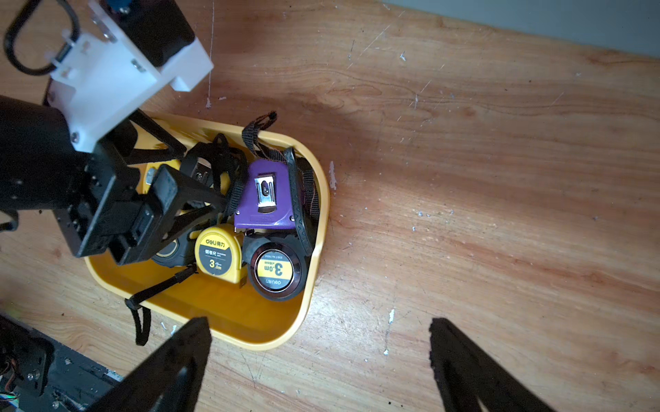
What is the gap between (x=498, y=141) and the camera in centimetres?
20.4

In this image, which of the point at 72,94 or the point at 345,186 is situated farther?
the point at 345,186

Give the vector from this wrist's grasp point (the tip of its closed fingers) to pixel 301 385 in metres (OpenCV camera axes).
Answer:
(-0.024, 0.133, 0.151)

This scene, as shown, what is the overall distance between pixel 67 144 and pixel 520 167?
32.9 cm

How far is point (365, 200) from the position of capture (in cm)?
23.1

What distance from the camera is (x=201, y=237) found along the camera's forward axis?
0.230 meters

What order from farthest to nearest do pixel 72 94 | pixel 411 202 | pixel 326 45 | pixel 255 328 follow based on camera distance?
pixel 326 45 > pixel 411 202 > pixel 255 328 > pixel 72 94

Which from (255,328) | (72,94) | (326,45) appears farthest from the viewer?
(326,45)

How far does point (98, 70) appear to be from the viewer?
0.452 feet

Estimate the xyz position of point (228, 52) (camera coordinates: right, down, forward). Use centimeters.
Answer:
(-11.1, -16.3, 27.1)

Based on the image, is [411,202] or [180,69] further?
[411,202]

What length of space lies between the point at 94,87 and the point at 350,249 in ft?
0.721

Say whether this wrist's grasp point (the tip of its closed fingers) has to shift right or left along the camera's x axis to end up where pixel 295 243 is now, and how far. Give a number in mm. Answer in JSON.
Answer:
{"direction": "left", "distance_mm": 25}

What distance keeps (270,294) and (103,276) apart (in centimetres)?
16.1

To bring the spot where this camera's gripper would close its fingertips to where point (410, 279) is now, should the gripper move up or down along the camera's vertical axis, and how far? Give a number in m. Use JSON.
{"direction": "down", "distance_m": 0.020}

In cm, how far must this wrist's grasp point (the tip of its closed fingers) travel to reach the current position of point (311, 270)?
7.7

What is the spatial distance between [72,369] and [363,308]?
0.428 meters

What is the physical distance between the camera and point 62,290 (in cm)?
33.5

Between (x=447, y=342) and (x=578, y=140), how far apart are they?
0.709ft

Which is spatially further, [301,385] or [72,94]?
[301,385]

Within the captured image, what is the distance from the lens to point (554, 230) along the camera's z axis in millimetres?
194

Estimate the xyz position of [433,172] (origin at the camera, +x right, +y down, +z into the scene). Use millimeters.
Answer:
(104, -25, 217)

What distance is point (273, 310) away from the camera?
0.690ft

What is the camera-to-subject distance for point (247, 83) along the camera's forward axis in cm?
26.5

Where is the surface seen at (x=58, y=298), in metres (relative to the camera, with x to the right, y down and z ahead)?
(-0.386, 0.134, 0.336)

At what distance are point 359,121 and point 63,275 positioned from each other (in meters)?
0.460

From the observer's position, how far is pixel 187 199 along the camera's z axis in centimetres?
16.5
